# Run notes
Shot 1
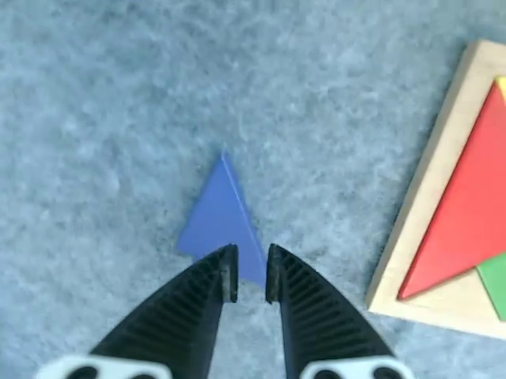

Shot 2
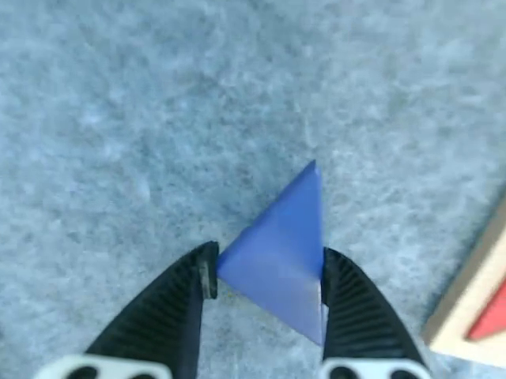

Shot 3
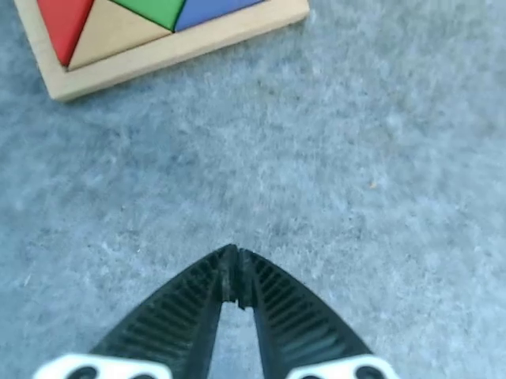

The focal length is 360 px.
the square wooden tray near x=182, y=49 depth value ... 15.6 cm
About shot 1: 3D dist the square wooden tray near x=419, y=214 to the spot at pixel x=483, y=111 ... 4.5 cm
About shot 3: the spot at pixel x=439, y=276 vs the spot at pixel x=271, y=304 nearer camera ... the spot at pixel x=271, y=304
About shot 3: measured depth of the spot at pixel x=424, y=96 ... 15.8 cm
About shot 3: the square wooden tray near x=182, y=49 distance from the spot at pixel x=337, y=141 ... 7.9 cm
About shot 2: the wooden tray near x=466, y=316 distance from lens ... 13.5 cm
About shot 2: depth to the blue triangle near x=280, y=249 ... 11.2 cm
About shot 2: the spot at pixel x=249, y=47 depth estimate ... 10.5 cm
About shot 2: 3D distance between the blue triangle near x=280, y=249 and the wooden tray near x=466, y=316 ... 8.0 cm
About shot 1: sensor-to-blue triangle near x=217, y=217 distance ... 14.9 cm
